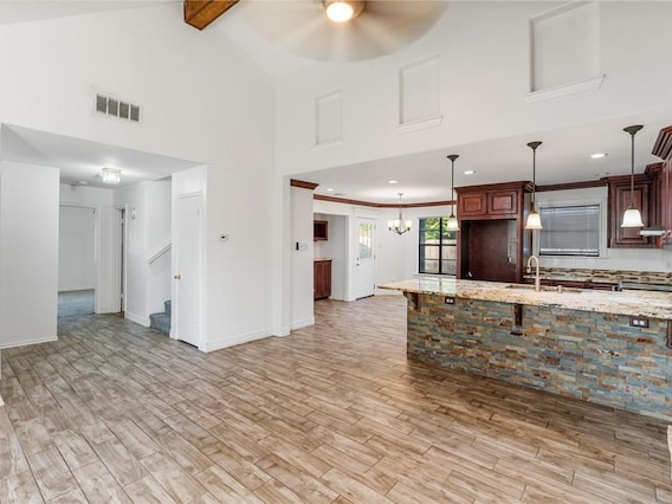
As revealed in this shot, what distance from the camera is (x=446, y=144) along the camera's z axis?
3.59m

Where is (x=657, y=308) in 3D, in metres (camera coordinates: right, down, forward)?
(2.55, 0.45, 2.68)

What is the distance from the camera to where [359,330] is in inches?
229

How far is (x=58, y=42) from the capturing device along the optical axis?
3454 mm

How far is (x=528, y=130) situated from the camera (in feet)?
10.2

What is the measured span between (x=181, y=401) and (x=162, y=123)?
3.17 m

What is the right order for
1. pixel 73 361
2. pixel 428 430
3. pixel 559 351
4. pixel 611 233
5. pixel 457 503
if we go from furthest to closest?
pixel 611 233 > pixel 73 361 > pixel 559 351 > pixel 428 430 > pixel 457 503

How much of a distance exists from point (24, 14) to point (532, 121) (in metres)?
4.61

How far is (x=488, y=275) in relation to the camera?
655cm

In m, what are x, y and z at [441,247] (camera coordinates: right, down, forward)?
(2.76, -0.11, 8.95)

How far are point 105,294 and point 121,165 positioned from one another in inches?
137

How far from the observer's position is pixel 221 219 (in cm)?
485

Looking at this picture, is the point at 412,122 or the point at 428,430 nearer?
the point at 428,430

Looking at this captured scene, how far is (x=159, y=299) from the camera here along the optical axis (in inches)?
244

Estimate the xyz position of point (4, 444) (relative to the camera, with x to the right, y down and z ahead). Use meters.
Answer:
(-2.40, 1.39, 2.58)

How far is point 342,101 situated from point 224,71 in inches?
66.8

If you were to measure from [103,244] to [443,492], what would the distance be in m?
7.34

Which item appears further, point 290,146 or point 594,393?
point 290,146

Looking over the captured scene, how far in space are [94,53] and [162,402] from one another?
3589mm

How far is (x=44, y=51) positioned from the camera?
3378 mm

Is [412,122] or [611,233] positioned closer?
[412,122]

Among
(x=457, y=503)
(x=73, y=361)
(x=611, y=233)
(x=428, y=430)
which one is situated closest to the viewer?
(x=457, y=503)

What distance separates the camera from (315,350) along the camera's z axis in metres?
4.75
